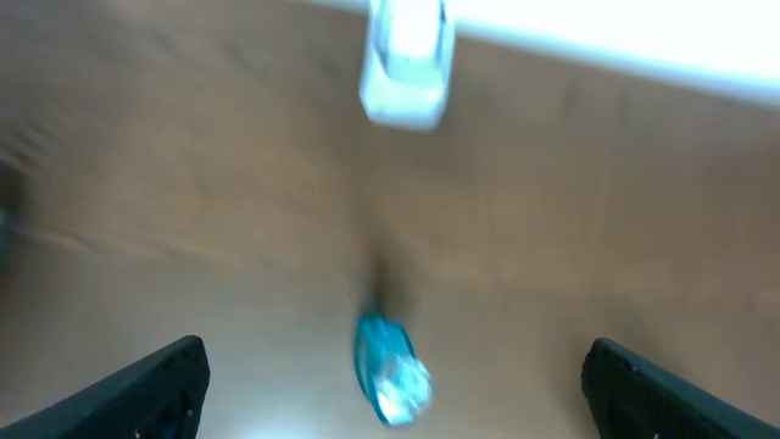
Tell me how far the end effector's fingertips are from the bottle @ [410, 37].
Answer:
Roughly 404 millimeters.
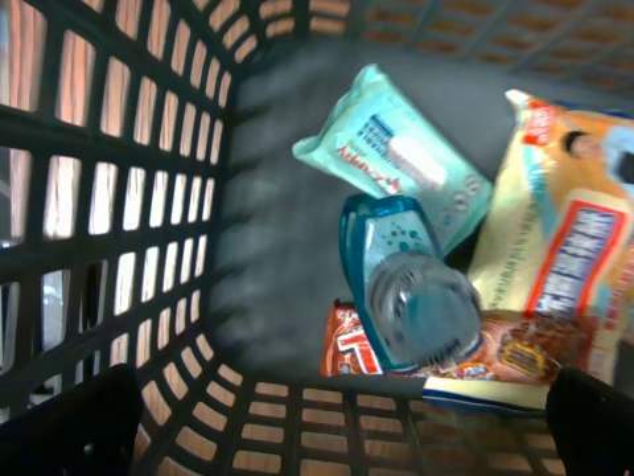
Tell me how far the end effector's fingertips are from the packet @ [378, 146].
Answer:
Roughly 190 millimeters.
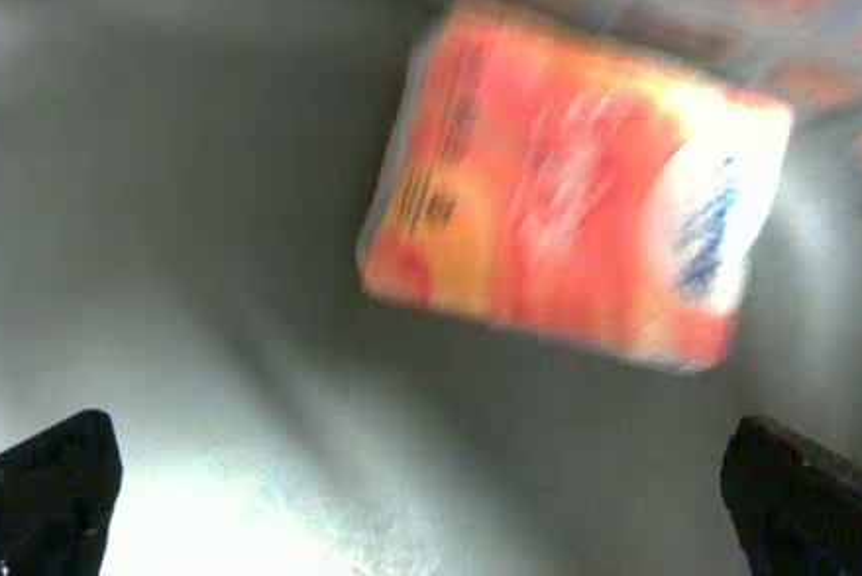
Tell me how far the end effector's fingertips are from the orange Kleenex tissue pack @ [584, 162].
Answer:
Roughly 58 millimeters.
